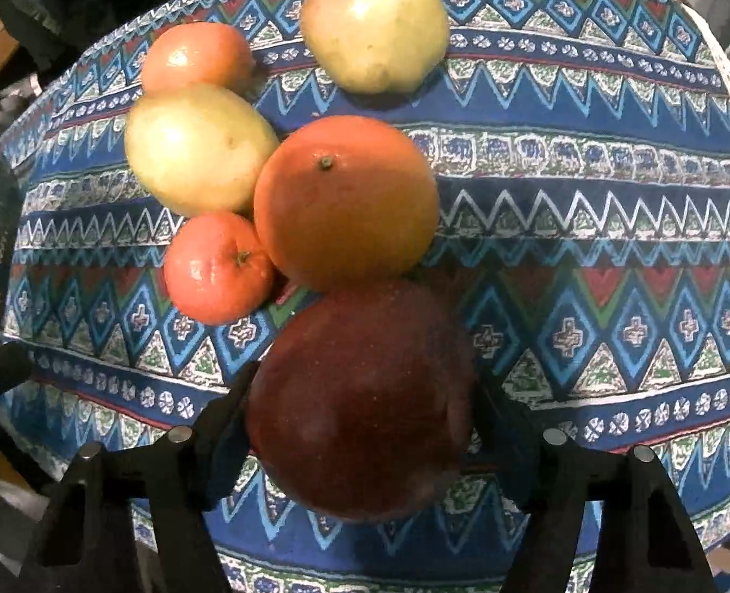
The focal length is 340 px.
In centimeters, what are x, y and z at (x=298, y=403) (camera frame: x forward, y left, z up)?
(6.9, 1.4, -2.3)

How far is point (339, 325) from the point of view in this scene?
0.076 metres

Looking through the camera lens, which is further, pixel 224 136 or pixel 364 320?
pixel 224 136

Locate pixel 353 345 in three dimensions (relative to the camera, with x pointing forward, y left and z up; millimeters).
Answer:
(71, 3, -11)

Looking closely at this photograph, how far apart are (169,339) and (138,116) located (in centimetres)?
11.0

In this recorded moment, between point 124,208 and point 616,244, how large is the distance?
27.5cm

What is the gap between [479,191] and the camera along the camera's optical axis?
0.139 meters

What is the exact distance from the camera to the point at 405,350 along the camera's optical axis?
72 millimetres

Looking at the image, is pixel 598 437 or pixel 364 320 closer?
pixel 364 320

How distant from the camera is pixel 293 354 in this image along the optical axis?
77 mm

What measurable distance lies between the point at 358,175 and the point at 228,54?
0.114 metres

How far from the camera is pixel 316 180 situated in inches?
3.70

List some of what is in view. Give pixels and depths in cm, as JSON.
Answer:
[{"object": "small tangerine", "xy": [216, 269], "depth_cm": 11.2}, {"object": "dark red apple", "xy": [359, 406], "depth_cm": 6.6}]

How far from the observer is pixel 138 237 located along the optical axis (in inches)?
6.51

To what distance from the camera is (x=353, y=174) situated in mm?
92

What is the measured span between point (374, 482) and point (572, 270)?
4.63 inches

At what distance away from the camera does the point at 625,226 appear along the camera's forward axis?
120 mm
